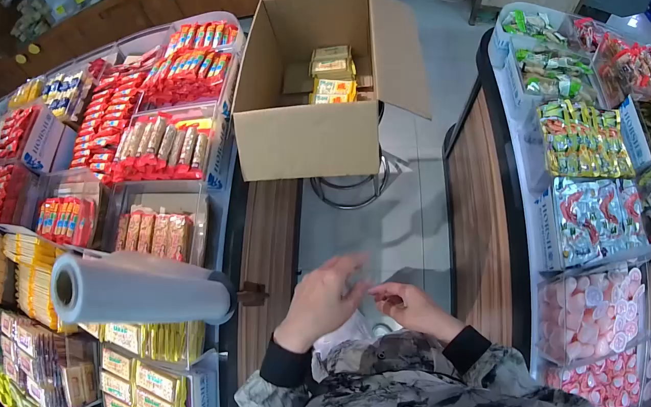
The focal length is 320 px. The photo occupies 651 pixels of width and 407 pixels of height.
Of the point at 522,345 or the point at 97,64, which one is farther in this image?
the point at 97,64

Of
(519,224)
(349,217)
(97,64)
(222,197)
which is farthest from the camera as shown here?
(349,217)

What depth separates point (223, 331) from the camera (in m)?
0.683

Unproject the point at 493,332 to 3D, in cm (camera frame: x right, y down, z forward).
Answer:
(48.0, 38.5, 76.6)

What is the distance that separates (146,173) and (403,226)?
107.4 cm

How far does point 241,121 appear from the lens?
61.8 cm

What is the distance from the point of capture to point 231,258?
730mm

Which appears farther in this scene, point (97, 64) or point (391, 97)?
point (97, 64)

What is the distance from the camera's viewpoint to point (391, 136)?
150.1 centimetres

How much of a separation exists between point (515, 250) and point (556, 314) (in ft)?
0.663

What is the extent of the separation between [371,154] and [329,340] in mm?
411

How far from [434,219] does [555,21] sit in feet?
3.235

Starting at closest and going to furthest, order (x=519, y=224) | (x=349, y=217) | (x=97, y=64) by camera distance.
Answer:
(x=519, y=224) → (x=97, y=64) → (x=349, y=217)

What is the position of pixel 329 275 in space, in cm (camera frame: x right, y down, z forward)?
(0.4, 8.3, 35.7)

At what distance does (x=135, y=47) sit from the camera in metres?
0.948

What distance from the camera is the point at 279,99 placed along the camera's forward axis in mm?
924

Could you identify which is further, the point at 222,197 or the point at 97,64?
the point at 97,64

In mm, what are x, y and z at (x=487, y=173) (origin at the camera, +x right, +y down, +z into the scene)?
(497, -87, 874)

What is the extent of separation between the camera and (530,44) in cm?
66.5

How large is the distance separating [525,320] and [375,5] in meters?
0.832

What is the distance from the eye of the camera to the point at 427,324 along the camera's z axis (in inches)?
16.23

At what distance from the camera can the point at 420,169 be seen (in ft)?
4.818

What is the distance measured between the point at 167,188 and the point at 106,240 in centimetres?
23.3
